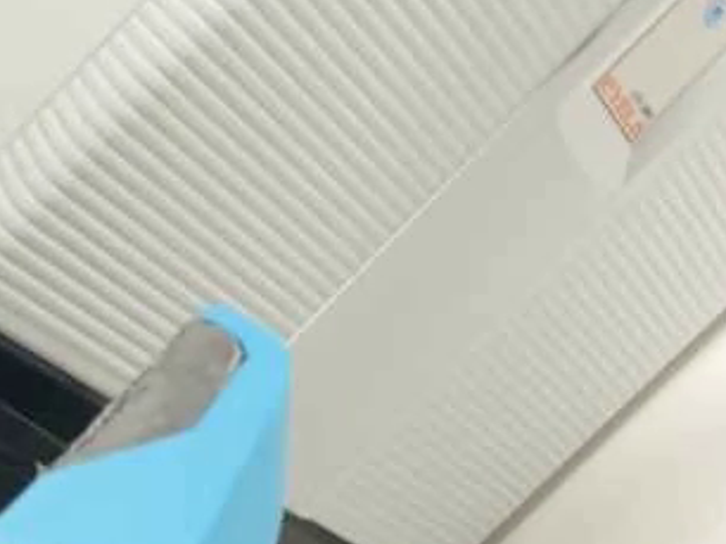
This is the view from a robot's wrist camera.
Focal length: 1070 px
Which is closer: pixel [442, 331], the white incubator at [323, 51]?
white incubator at [323, 51]
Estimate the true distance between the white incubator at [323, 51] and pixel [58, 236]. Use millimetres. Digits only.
113
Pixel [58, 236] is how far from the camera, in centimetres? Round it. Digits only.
37
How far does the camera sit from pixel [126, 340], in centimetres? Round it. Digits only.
40
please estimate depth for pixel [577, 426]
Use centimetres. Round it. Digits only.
55
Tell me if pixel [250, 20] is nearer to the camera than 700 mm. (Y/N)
Y
